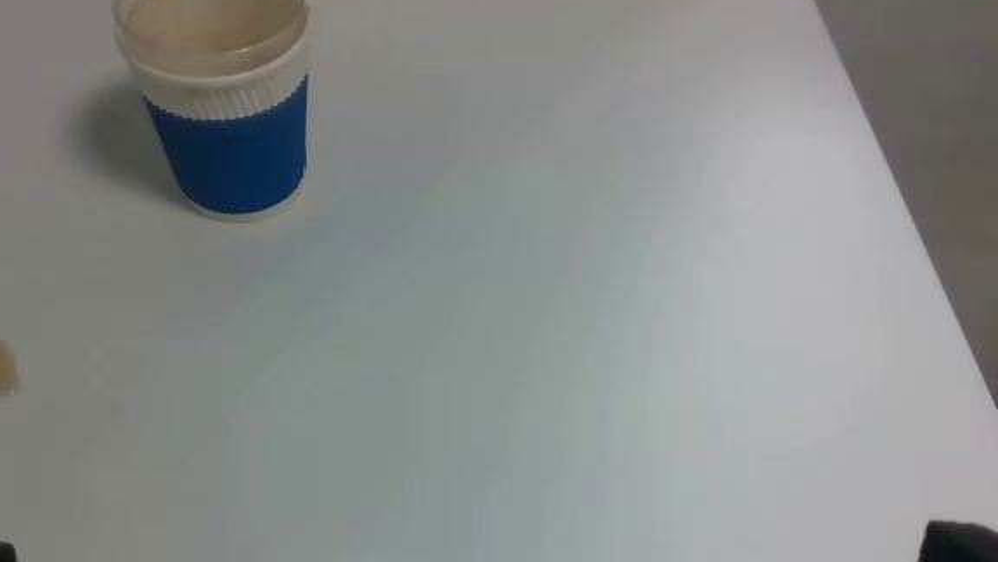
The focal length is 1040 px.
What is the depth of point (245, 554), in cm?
36.2
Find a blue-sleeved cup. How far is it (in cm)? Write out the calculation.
Position in the image: (226, 94)
Edge pixels: (139, 86), (307, 86)
Span in pixels = 307 - 139 = 168 px
Actual span ~ 6.6 cm
Depth = focal length * actual span / span in pixels = 1040 * 6.6 / 168 = 40.9 cm
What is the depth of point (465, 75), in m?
0.529
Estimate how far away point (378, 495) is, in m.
0.378
